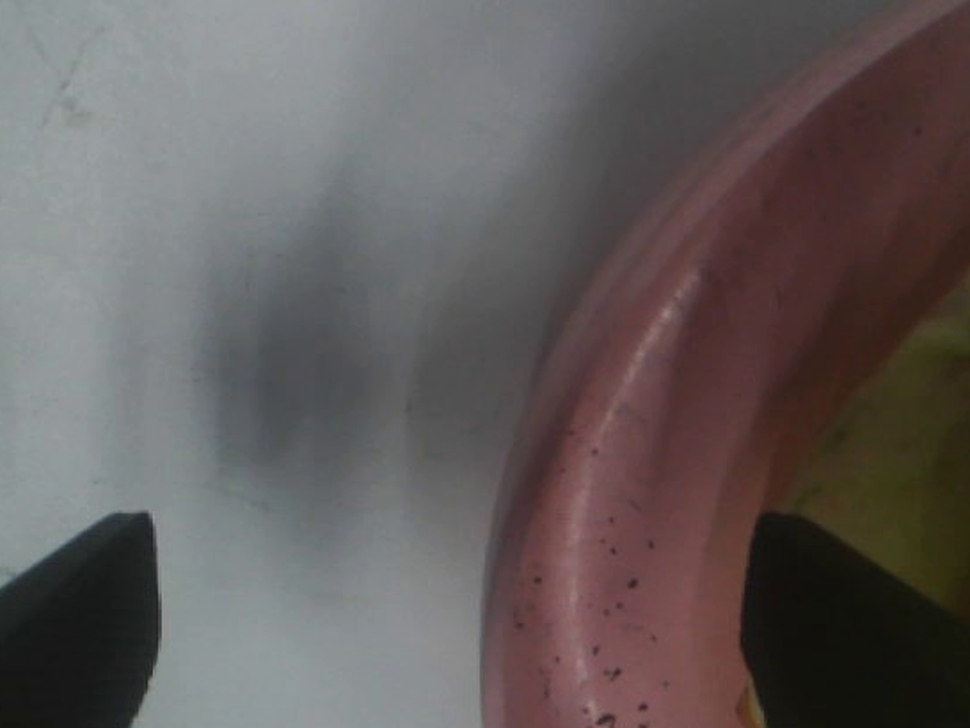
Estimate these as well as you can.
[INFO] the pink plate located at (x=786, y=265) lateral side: right
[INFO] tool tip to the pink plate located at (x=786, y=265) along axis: 2 centimeters
